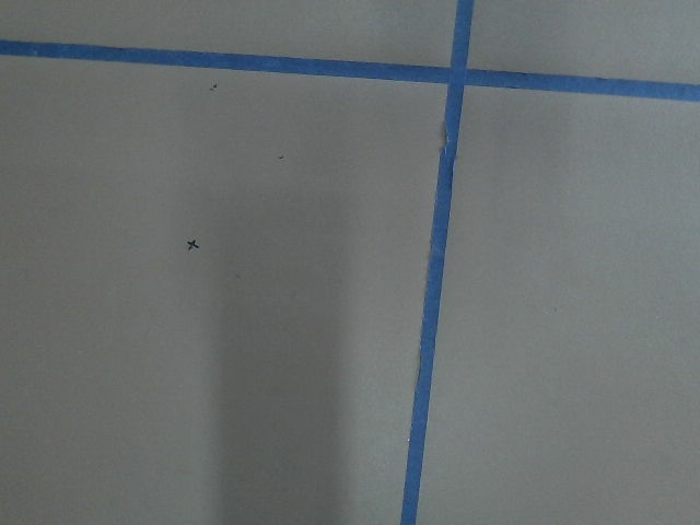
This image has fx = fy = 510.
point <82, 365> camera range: 36.3 centimetres
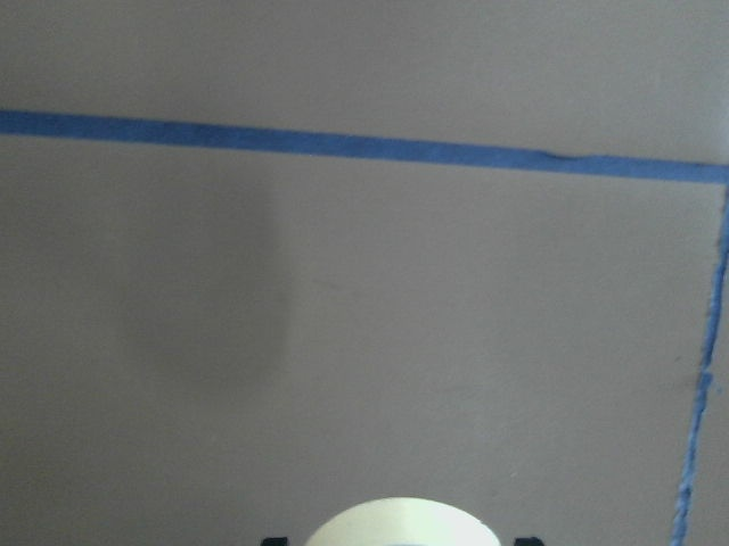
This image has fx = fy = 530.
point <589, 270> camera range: 27.5 centimetres
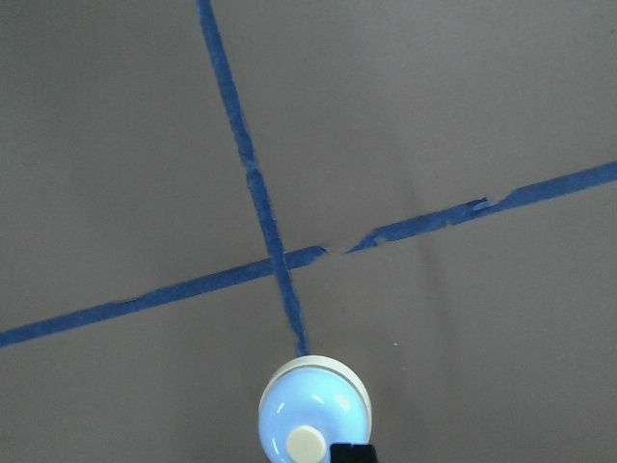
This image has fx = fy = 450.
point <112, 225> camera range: 28.7 centimetres
